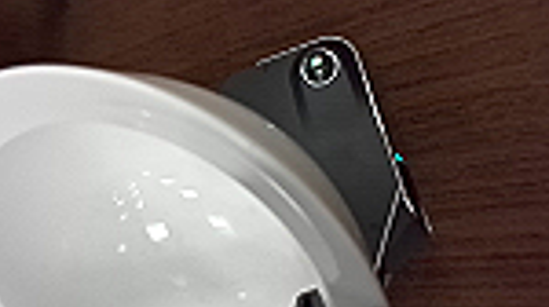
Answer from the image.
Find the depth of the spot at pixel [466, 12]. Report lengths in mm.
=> 663 millimetres
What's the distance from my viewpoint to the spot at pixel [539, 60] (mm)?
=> 610 millimetres
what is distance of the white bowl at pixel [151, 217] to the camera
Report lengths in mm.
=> 169 millimetres
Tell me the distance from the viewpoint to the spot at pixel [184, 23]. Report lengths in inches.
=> 38.0 inches
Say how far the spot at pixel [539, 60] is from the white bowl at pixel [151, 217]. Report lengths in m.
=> 0.744 metres
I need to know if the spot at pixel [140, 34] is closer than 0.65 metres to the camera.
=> No
